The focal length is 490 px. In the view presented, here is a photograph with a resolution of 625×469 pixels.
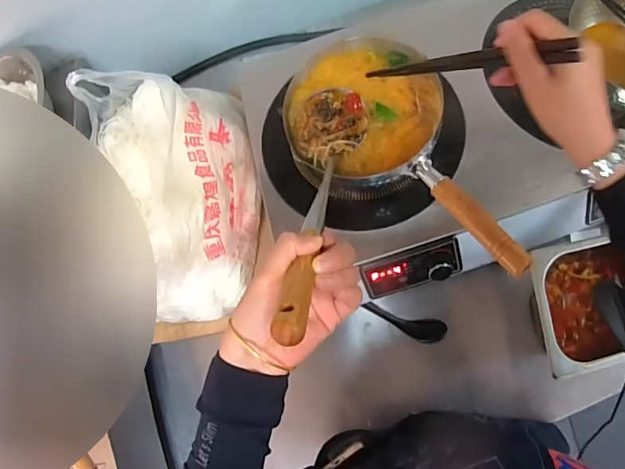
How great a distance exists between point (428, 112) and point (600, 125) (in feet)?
0.980

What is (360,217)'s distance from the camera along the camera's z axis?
800 mm

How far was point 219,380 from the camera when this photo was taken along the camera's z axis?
357 millimetres

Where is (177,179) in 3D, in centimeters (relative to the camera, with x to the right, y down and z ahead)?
(-16.3, -6.5, 57.5)

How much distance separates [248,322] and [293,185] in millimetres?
340

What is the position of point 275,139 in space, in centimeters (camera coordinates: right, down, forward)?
(-5.5, -13.8, 70.6)

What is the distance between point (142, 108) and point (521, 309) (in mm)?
657

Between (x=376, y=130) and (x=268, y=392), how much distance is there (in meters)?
0.363

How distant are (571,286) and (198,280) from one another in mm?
504

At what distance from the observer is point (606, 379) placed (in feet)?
2.030

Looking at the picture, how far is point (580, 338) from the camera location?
1.870 feet

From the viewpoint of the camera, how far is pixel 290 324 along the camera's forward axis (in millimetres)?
296

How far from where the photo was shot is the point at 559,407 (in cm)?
63.5

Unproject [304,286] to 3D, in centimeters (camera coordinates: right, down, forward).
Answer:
(-0.6, 3.5, 32.9)

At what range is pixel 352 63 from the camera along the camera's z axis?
623 millimetres

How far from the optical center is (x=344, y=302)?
387 mm

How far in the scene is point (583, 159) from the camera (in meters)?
0.337
